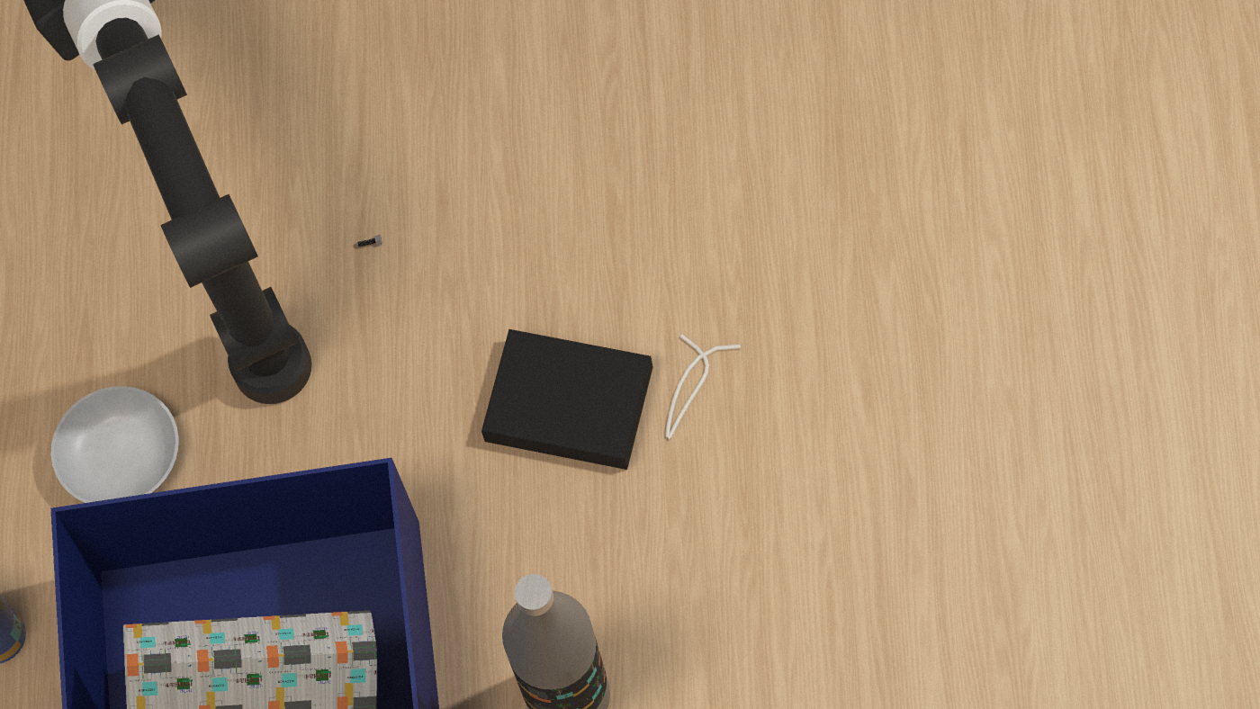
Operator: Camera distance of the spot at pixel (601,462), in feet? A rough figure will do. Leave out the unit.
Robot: 9
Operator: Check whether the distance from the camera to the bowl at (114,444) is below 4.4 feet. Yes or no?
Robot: No.
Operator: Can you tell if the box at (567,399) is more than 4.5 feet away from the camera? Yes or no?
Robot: Yes.
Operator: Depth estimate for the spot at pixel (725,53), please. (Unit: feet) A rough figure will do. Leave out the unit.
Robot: 10
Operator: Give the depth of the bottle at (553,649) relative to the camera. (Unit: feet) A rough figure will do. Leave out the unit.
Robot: 8
